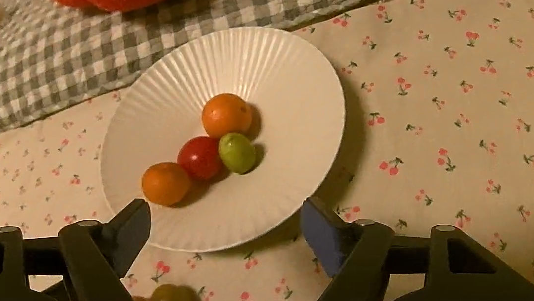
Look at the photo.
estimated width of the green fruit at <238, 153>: 26mm
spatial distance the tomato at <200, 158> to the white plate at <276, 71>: 103mm
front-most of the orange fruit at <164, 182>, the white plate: the orange fruit
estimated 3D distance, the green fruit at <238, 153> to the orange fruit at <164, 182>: 60mm
